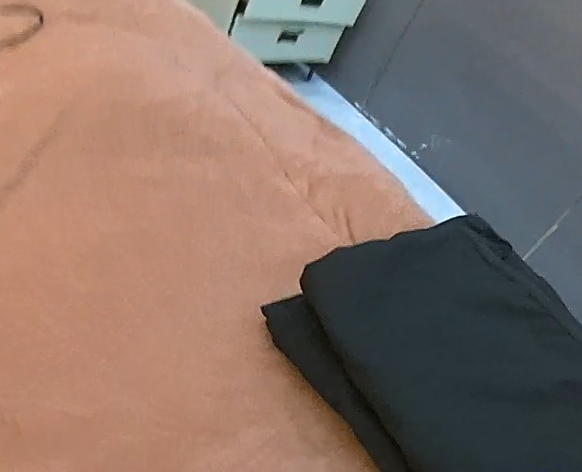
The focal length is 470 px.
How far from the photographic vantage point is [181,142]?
0.358 meters

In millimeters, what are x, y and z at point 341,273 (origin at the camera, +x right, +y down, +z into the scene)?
(30, 22, 282)

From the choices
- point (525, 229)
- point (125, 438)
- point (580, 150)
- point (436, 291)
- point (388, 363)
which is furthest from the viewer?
point (525, 229)

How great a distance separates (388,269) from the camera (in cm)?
29.4

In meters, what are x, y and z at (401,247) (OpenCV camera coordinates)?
(0.073, 0.007, 0.310)

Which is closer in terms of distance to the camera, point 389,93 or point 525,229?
point 525,229

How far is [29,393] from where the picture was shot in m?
0.208

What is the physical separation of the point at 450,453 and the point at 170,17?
547mm

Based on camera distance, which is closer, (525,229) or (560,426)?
(560,426)

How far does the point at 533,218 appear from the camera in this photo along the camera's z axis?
104.4 centimetres

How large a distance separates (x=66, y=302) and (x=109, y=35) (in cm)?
32.2

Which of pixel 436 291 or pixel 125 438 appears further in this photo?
pixel 436 291

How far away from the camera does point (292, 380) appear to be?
255 millimetres

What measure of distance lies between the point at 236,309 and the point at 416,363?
0.359ft

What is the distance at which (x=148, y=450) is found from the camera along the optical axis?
20.6 centimetres

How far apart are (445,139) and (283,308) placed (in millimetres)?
1053

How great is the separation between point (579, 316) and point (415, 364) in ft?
3.202

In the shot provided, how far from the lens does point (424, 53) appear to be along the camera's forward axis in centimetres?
118.8

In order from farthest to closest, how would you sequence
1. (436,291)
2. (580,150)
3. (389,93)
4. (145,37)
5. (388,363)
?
(389,93) > (580,150) > (145,37) > (436,291) > (388,363)

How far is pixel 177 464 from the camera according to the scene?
20.5 centimetres

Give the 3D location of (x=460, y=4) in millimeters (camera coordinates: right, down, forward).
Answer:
(387, -618, 1065)

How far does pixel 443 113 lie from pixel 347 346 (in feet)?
3.532

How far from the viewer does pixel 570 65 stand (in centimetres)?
88.5
